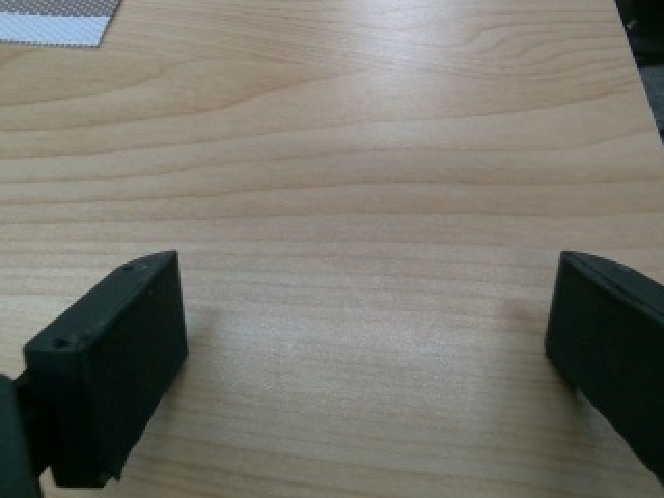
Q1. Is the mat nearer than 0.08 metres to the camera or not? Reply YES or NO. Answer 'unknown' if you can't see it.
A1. NO

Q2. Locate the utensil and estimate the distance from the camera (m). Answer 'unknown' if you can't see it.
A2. unknown

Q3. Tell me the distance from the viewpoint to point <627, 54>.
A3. around 0.149 metres

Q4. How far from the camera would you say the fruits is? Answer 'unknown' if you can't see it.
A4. unknown

